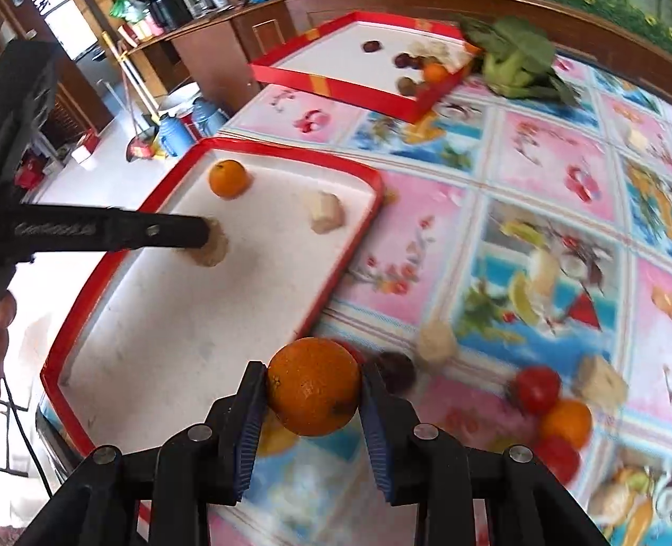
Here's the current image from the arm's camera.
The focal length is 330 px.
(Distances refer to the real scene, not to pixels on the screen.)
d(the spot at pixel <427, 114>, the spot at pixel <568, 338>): 26.1 centimeters
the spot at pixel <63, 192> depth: 211.6 centimeters
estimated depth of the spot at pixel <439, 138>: 29.2 centimeters
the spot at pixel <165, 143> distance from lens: 146.4 centimeters
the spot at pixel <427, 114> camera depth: 31.5 centimeters
